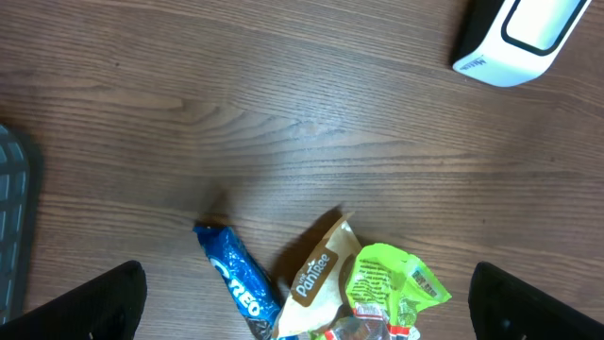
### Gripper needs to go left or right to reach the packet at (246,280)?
Left, I think.

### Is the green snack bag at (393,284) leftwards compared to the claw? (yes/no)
no

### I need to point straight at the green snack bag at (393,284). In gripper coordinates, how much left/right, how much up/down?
Move the gripper 9.2 centimeters right and 16.8 centimeters down.

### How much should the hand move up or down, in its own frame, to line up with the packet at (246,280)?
The TCP, moving up or down in gripper coordinates to center on the packet at (246,280), needs to go 17.8 centimeters down.

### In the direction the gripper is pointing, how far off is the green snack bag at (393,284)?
About 15.7 centimeters.

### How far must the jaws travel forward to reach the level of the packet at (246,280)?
Something like 17.3 centimeters.

